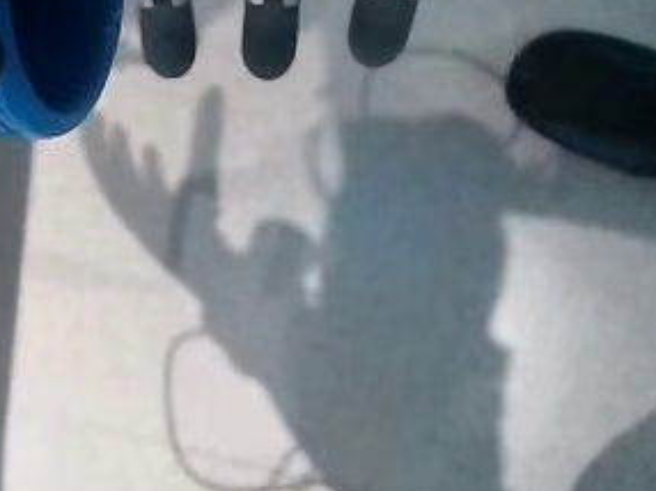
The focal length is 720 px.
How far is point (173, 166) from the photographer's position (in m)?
0.483

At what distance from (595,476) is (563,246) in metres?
0.155

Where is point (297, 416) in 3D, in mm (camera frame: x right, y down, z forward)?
(-23, 121, 521)

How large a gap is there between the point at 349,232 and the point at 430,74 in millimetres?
115

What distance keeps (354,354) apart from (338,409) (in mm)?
41

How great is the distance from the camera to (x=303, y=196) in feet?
1.613

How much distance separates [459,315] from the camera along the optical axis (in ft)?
1.695

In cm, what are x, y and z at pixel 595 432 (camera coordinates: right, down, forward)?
(17.2, 12.3, 52.5)

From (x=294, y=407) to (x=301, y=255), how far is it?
10.9 cm

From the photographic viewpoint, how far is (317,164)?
0.489 metres

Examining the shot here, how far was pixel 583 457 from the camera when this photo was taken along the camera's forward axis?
1.727 feet

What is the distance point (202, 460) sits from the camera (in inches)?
20.39

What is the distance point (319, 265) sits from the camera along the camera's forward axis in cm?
50.5

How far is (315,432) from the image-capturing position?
1.718 ft

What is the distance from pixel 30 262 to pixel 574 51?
0.386 meters

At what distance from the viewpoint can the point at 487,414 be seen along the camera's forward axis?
525mm

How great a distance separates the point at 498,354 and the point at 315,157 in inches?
7.17

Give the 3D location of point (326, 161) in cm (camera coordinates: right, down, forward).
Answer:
(-0.2, -5.6, 49.0)
